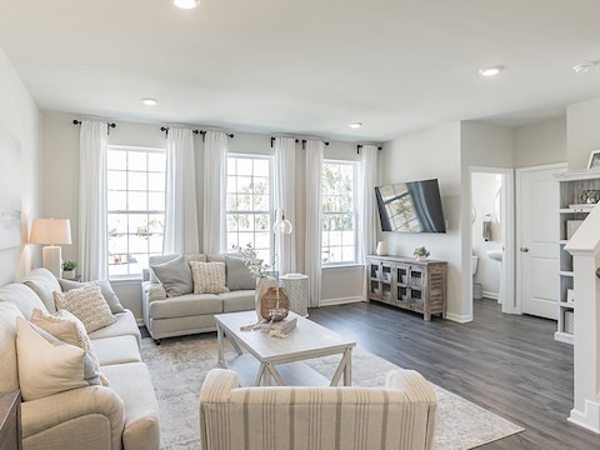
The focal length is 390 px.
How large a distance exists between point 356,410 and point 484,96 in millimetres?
4055

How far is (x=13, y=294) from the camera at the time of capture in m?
2.23

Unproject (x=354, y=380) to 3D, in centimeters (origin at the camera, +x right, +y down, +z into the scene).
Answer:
(45, 130, 333)

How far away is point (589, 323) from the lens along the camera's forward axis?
2720 millimetres

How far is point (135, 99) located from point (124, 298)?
2.47 m

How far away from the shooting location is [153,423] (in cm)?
176

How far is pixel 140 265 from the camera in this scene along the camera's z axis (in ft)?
16.7

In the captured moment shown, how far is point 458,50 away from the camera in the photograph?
10.1ft

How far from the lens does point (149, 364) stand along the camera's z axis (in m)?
3.52

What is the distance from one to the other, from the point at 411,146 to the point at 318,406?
18.1ft

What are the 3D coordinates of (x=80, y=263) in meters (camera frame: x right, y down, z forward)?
(-2.64, 0.46, 4.53)

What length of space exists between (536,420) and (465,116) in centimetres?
355

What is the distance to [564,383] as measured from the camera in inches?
132

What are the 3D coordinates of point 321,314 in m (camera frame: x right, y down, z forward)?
(0.30, 1.27, 5.65)

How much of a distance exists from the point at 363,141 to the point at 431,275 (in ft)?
8.04

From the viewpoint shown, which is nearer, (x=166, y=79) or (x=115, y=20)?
(x=115, y=20)

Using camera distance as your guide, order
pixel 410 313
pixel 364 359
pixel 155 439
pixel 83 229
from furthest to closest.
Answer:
pixel 410 313 > pixel 83 229 > pixel 364 359 > pixel 155 439

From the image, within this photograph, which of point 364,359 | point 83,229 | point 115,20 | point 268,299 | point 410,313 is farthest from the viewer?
point 410,313

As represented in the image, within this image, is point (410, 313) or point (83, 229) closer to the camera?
point (83, 229)

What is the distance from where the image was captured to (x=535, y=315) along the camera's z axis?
559 cm

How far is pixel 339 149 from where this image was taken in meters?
6.39

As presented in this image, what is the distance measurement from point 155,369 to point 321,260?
333 cm

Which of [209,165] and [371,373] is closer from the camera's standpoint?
[371,373]
